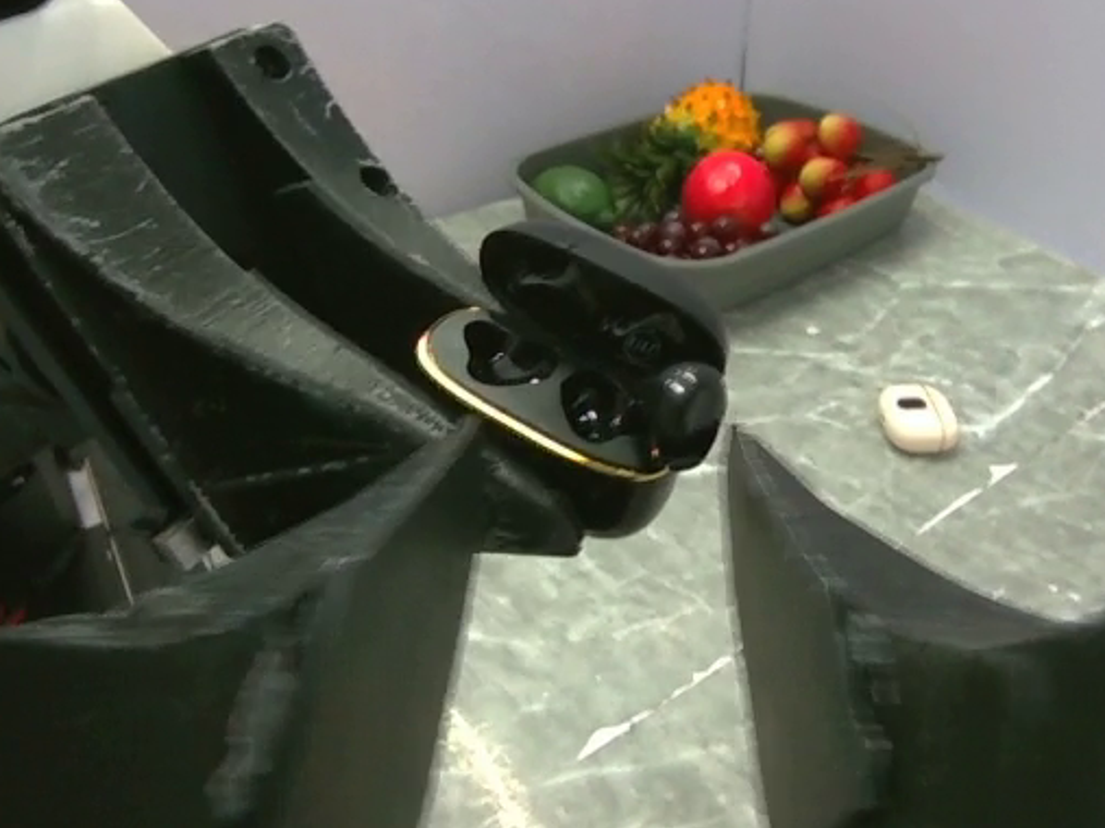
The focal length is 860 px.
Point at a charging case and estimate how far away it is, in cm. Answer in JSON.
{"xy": [600, 341], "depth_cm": 16.4}
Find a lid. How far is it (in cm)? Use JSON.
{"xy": [596, 293], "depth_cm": 15.9}
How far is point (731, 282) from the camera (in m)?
0.631
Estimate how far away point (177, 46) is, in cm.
63.0
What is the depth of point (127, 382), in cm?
16.1
